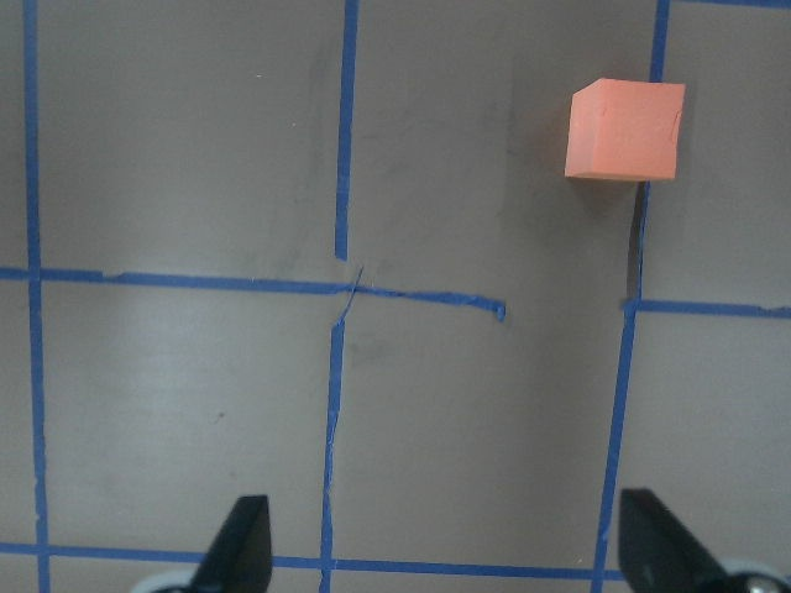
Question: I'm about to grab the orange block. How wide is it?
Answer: 76 millimetres

